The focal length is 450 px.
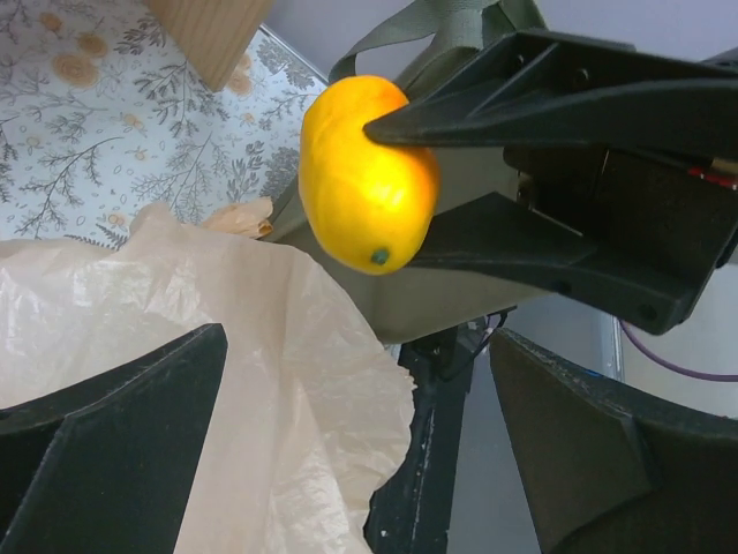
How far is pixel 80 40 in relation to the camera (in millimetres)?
460

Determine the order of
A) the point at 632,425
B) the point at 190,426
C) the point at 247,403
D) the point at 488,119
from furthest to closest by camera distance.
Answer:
the point at 247,403 → the point at 488,119 → the point at 190,426 → the point at 632,425

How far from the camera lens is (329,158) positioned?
167mm

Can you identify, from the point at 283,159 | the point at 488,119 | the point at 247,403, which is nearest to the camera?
the point at 488,119

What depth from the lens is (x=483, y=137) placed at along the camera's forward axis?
0.514ft

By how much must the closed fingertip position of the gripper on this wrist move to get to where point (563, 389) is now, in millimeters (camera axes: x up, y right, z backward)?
(-5, 45, 53)

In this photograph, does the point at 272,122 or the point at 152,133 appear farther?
the point at 272,122

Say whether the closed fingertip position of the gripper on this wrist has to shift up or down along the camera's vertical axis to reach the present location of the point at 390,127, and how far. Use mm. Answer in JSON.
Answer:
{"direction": "up", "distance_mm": 74}

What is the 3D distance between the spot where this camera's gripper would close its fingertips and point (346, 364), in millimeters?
215

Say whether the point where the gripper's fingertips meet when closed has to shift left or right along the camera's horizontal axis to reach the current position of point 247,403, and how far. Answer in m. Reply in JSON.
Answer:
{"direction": "left", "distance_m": 0.058}

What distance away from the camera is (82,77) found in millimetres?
449

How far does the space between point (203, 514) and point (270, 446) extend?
4.5 cm

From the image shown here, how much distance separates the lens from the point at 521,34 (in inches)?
7.05

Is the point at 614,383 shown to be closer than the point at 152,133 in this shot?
Yes

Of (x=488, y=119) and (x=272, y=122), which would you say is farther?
(x=272, y=122)

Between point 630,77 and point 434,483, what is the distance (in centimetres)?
50.9

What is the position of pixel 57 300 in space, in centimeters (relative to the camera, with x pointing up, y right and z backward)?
(-0.9, -13.3, -19.6)

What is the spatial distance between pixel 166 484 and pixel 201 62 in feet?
1.76

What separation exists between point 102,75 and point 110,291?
0.37 metres

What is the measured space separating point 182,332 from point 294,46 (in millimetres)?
615

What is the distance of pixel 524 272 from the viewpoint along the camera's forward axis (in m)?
0.19

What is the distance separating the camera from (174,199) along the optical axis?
467 mm

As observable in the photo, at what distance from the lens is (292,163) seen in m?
0.58

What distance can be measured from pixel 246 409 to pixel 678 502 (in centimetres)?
20.6

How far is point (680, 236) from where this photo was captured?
16.6 cm

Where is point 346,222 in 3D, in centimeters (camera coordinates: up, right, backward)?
(2.1, -0.5, -16.0)

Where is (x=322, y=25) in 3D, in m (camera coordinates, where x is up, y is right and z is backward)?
(0.376, -0.056, -0.663)
